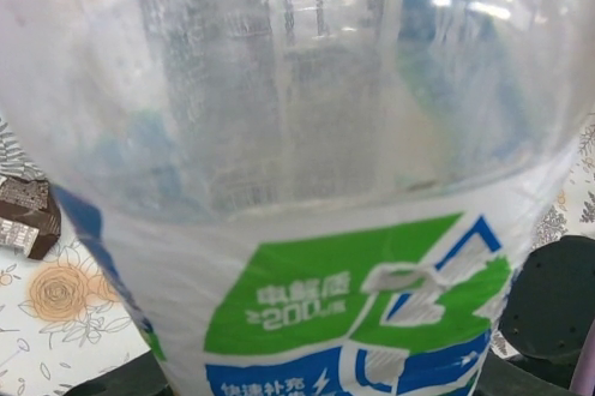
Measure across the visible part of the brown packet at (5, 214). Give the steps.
True span ≈ 4.8 cm
Endpoints: (0, 244), (13, 178)
Span in pixels = √((13 − 0)² + (244 − 178)²) = 67 px
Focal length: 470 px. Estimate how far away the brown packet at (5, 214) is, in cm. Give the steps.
Depth = focal length × true span ÷ span in pixels = 470 × 4.8 ÷ 67 = 33.7 cm
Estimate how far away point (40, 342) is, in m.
0.34
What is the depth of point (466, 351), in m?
0.07
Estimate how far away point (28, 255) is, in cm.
33.5
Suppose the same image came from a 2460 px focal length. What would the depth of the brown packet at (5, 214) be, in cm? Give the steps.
Depth = focal length × true span ÷ span in pixels = 2460 × 4.8 ÷ 67 = 176.2 cm
